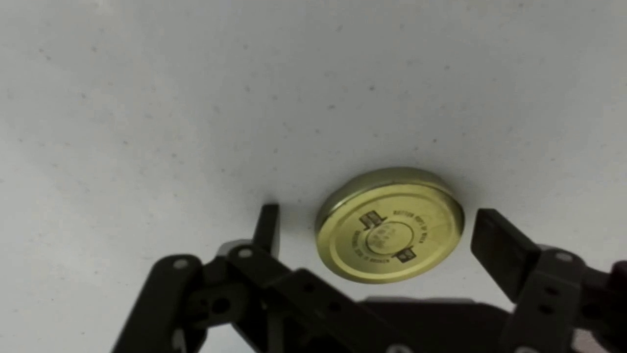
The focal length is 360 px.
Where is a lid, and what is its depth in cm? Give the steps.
Position in the image: (390, 218)
Endpoints: (317, 239), (462, 210)
Size in pixels = √((462 − 317)² + (239 − 210)²) = 148 px
Actual size ≈ 6.5 cm
Depth = focal length × actual size ÷ size in pixels = 360 × 6.5 ÷ 148 = 15.8 cm
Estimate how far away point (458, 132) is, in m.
0.141
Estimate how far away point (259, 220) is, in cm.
13.8
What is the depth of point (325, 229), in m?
0.157
